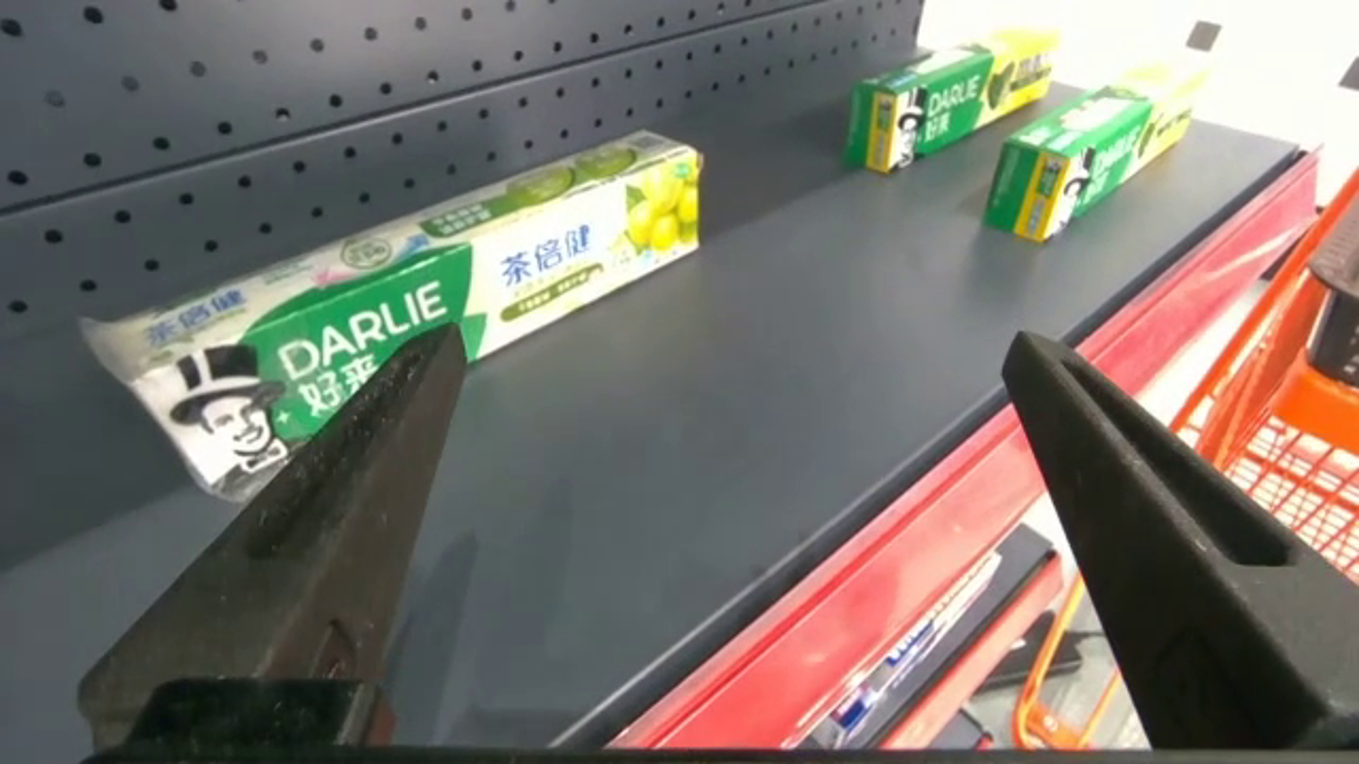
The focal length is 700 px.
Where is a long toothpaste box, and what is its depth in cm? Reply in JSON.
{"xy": [922, 105], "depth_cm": 40.1}
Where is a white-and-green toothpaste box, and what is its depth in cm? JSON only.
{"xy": [243, 361], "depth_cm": 22.0}
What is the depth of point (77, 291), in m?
0.302
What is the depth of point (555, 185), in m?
0.281
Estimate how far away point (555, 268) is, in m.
0.288
